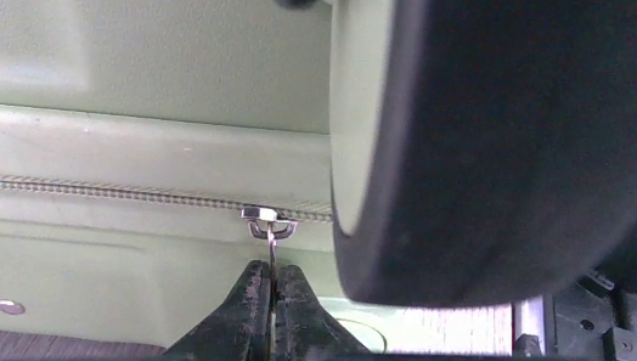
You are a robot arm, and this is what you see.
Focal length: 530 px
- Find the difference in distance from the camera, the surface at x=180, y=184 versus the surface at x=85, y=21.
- 2.2 cm
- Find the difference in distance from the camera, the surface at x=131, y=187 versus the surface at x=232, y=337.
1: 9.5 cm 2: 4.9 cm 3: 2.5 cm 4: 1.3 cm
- 3: 2.5 cm
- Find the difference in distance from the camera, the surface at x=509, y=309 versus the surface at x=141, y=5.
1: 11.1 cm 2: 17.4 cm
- 2: 17.4 cm
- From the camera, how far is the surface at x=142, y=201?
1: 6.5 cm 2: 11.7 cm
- 2: 11.7 cm
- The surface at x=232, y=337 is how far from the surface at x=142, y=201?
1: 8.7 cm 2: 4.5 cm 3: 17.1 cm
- 2: 4.5 cm
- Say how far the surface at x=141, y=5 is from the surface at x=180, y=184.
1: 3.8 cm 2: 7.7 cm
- 1: 3.8 cm
